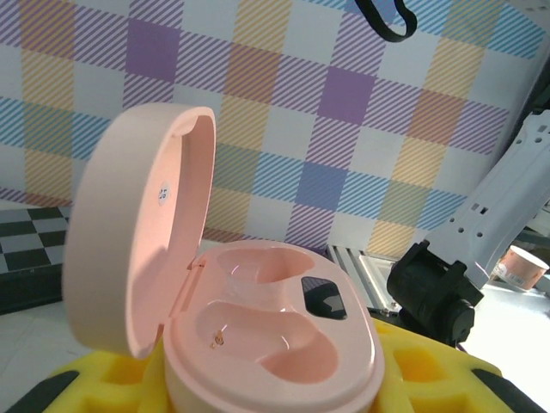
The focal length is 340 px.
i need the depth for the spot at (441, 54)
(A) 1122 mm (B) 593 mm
B
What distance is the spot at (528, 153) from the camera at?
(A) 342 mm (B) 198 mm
A
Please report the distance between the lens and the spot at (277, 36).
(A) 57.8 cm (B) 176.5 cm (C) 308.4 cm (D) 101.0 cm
A
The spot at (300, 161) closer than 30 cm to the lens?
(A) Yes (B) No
B
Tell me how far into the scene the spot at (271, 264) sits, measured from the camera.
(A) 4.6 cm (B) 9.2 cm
B
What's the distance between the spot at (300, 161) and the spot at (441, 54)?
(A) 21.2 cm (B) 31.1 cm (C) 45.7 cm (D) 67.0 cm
B
